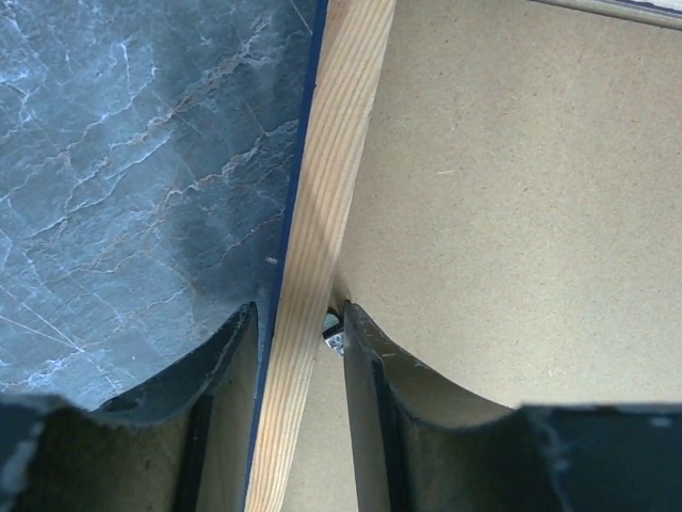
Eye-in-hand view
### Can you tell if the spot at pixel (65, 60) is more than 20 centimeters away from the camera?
nope

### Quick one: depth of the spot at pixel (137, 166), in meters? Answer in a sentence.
Relative to the camera, the spot at pixel (137, 166) sits at a depth of 0.126 meters.

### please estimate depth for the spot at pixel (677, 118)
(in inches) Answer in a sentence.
The z-distance from the camera to the spot at pixel (677, 118) is 5.4 inches.

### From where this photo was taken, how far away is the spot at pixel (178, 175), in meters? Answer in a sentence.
From where the picture was taken, the spot at pixel (178, 175) is about 0.130 meters away.

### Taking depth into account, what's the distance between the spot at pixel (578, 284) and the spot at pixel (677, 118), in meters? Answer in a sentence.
The distance of the spot at pixel (578, 284) from the spot at pixel (677, 118) is about 0.056 meters.

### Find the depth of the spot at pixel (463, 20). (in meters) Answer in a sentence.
Relative to the camera, the spot at pixel (463, 20) sits at a depth of 0.118 meters.

